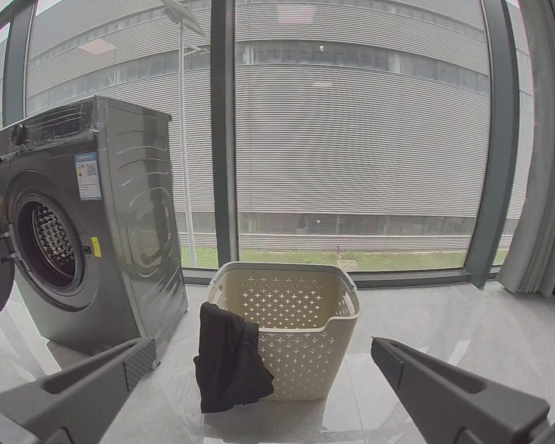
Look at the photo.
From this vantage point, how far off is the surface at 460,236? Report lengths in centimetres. ~119.0 cm
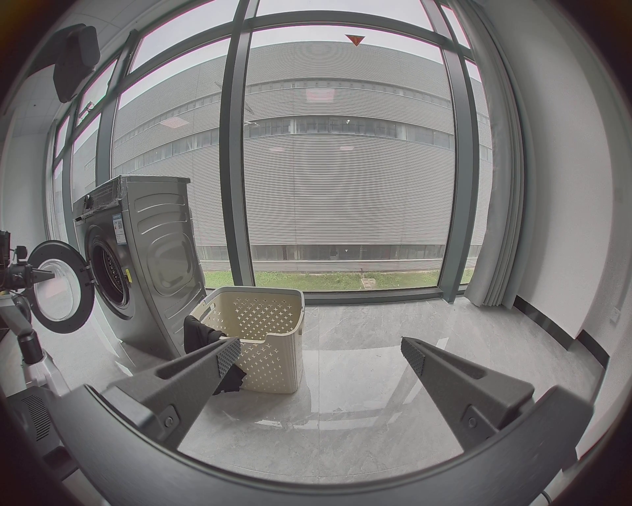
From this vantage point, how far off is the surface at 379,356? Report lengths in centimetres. ~71.1 cm
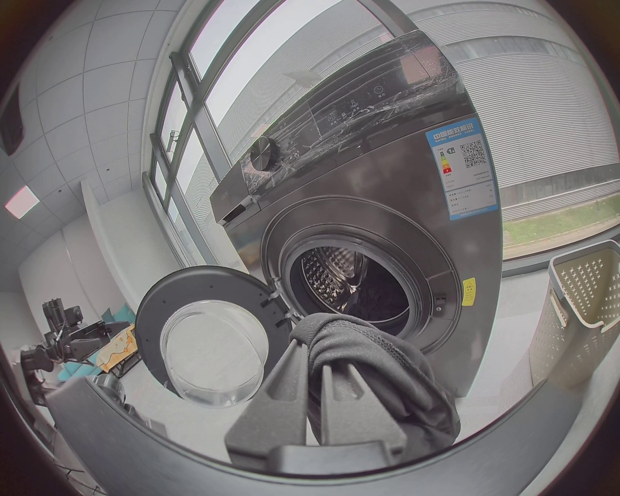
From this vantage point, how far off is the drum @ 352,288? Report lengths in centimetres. ~68.1 cm
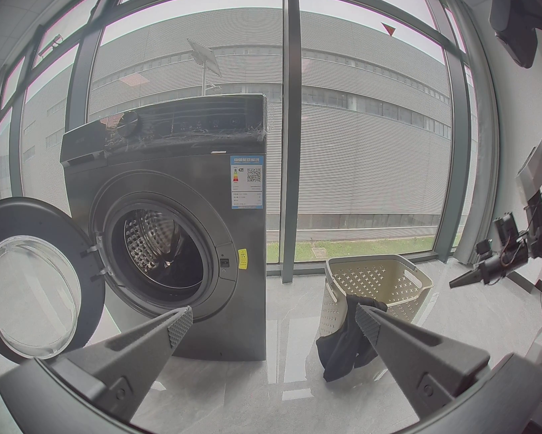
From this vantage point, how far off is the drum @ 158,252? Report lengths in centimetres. ~55.4 cm
